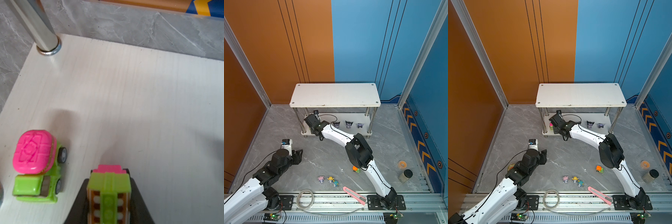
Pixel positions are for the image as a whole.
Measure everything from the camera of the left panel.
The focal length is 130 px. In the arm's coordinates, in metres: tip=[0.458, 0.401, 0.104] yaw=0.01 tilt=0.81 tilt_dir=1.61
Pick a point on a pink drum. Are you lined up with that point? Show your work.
Pink drum: pixel (37, 165)
Spot straight below the gripper: (110, 186)
Offset right in the image ~ -0.050 m
Offset up in the image ~ 0.012 m
Image right, in the arm's axes = (cos(yaw), sin(yaw)) = (cos(0.01), sin(0.01)) = (1.000, 0.010)
Image up, in the arm's axes = (-sin(yaw), cos(yaw)) = (-0.010, 1.000)
Move = offset right * image right + offset up * image up = -0.050 * (1.000, 0.010) + 0.012 * (-0.010, 1.000) = (-0.050, 0.011) m
Target = tip + move = (0.458, 0.401) + (-0.050, 0.011) = (0.408, 0.412) m
Distance to move = sqrt((-0.050)**2 + 0.011**2) = 0.051 m
Lined up (within 0.02 m)? 0.051 >= 0.02, so no
